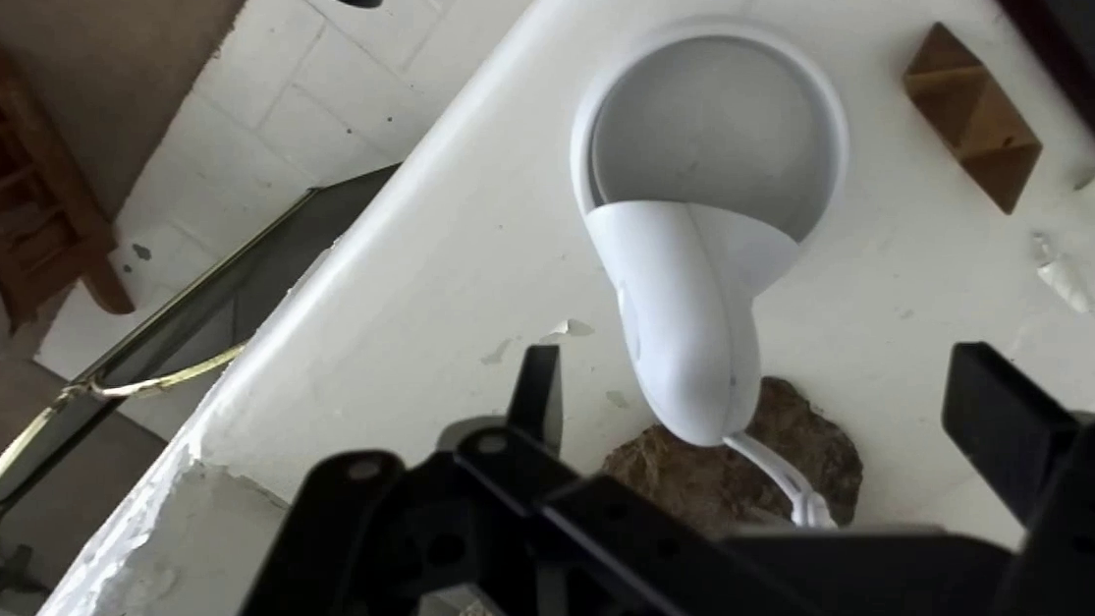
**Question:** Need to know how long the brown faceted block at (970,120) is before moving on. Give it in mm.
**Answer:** It's 59 mm long.

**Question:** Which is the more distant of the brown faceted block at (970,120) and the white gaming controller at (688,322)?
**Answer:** Farther: the brown faceted block

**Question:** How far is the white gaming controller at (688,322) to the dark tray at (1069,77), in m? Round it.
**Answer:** About 0.16 m.

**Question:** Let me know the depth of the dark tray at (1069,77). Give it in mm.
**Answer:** Approximately 234 mm.

